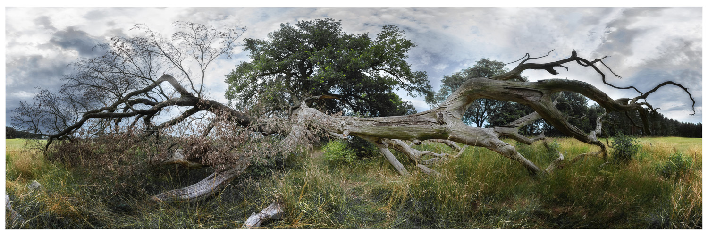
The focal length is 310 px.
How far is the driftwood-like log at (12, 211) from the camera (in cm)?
379.7
